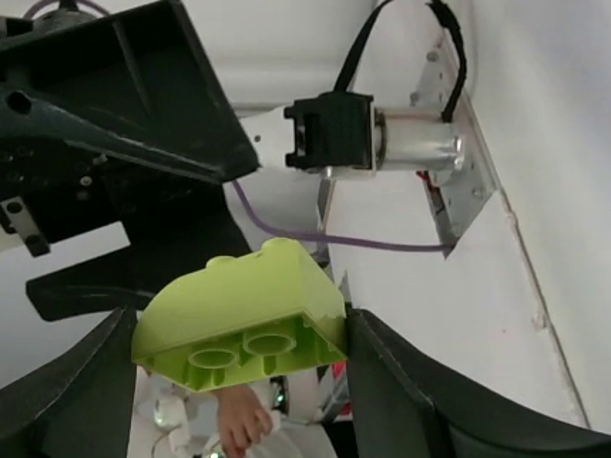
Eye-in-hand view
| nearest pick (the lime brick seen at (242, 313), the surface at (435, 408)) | The surface at (435, 408) |
